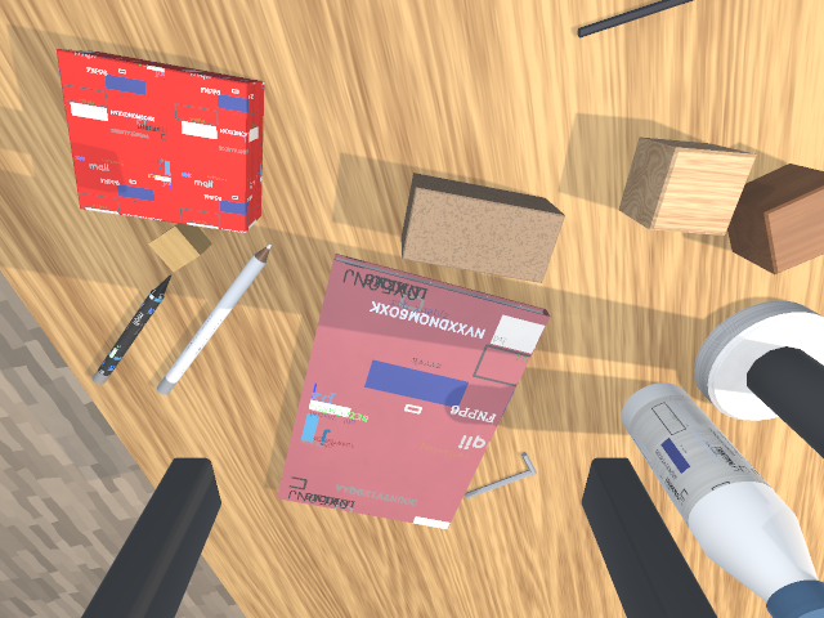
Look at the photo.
[request] Left or right: where is the pen at column 214, row 319 relative to the jaws? Reply in plain English.
[reply] The pen at column 214, row 319 lies to the gripper's left.
[request] Left or right: where is the cube at column 685, row 186 relative to the jaws? Reply in plain English.
[reply] The cube at column 685, row 186 lies to the gripper's right.
[request] Left or right: where is the bottle relative to the jaws? Reply in plain English.
[reply] The bottle lies to the gripper's right.
[request] Left or right: where is the box at column 164, row 139 relative to the jaws? Reply in plain English.
[reply] The box at column 164, row 139 lies to the gripper's left.
